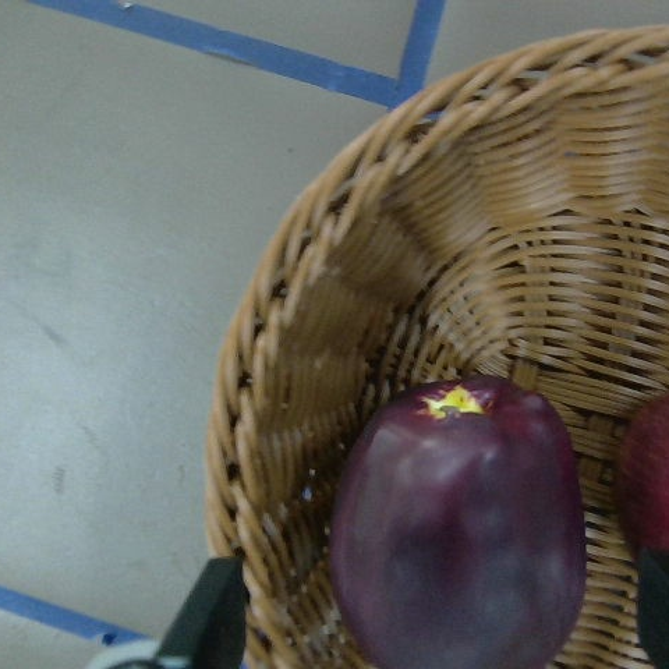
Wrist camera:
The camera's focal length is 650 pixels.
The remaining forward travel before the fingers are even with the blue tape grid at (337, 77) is 9 centimeters.
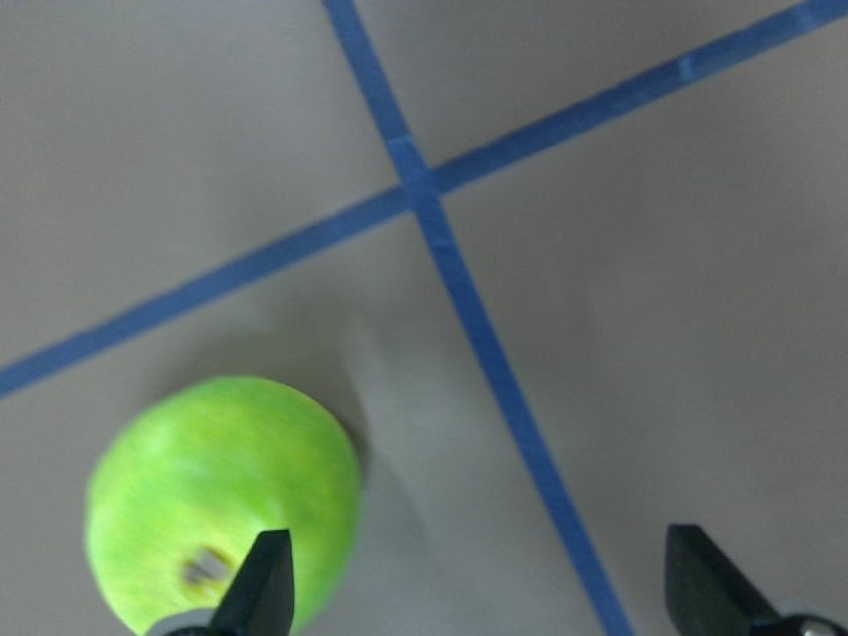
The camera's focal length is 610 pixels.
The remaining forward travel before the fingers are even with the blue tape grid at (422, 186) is 7 centimeters.
